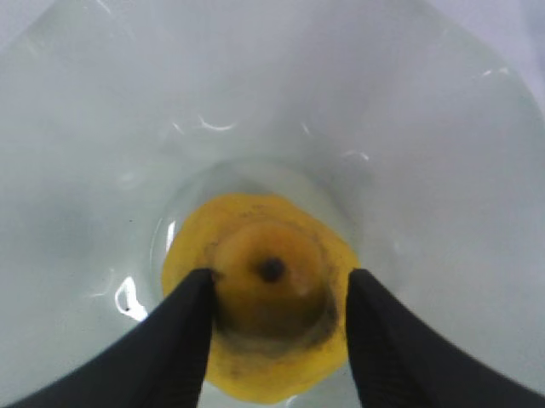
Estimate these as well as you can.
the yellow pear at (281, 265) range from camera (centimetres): 10.1
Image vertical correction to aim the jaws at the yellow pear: up
